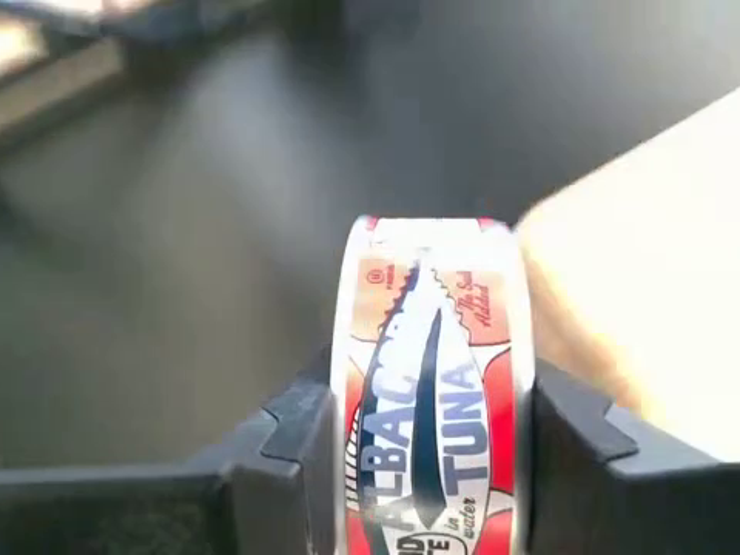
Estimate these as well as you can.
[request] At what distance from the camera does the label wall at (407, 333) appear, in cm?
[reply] ~8.7 cm
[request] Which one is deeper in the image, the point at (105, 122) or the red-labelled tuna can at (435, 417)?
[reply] the point at (105, 122)
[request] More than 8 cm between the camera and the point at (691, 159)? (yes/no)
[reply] yes
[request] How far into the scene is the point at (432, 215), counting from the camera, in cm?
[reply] ~34.9 cm
